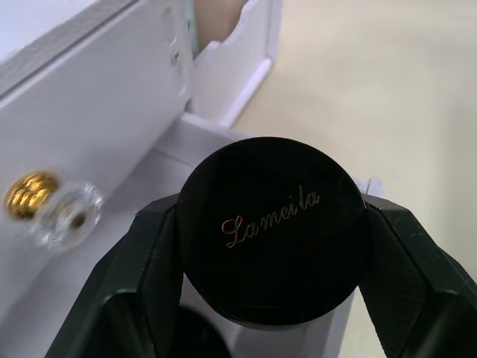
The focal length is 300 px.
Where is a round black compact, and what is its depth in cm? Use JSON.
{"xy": [273, 225], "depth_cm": 7.6}
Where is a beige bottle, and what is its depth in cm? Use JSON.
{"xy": [218, 16], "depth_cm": 18.3}
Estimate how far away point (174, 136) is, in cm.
14.4
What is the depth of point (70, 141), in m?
0.08
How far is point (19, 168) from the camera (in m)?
0.07
